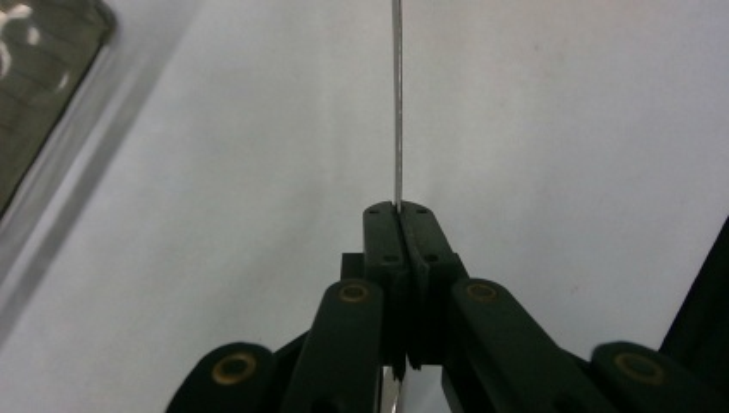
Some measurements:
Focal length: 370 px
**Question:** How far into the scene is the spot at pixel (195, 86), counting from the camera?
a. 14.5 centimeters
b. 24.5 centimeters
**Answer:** a.

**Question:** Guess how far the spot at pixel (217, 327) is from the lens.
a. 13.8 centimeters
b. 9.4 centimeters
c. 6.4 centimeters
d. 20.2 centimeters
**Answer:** a.

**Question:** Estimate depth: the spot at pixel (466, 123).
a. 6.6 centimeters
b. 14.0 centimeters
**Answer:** b.

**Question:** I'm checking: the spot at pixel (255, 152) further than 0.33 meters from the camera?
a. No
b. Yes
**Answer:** a.

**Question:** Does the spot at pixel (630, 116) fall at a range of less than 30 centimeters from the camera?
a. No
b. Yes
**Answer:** b.

